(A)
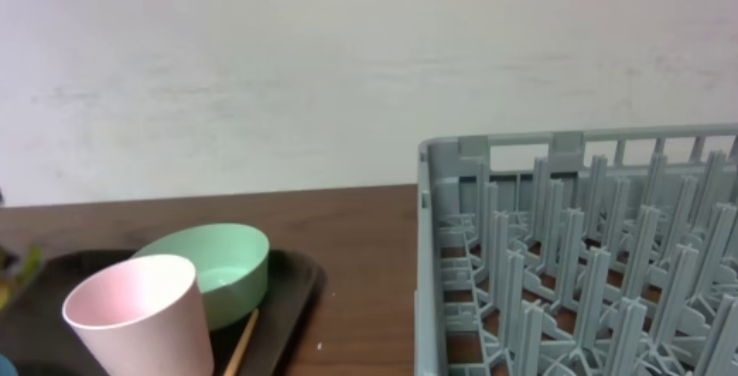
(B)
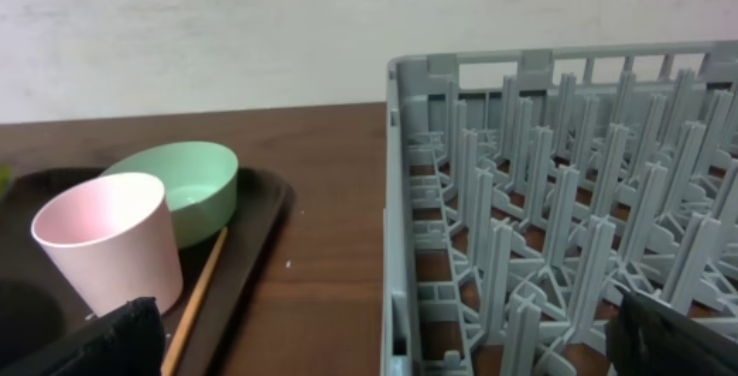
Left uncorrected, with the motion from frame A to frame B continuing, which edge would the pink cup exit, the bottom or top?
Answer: top
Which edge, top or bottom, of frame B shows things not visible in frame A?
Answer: bottom
